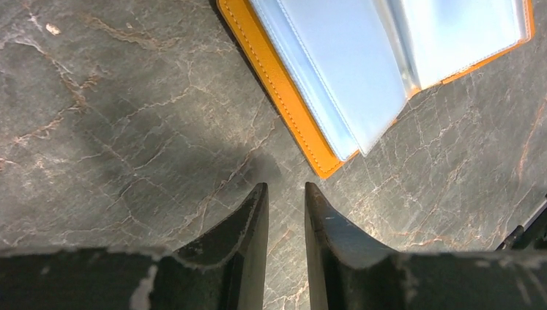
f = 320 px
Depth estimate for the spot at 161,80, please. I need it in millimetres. around 126mm
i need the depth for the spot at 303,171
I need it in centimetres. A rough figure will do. around 17cm
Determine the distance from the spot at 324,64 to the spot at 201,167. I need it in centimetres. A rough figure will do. around 7cm
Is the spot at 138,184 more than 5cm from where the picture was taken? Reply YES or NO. YES
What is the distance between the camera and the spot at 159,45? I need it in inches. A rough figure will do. around 5in
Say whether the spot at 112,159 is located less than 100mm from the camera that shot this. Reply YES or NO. NO
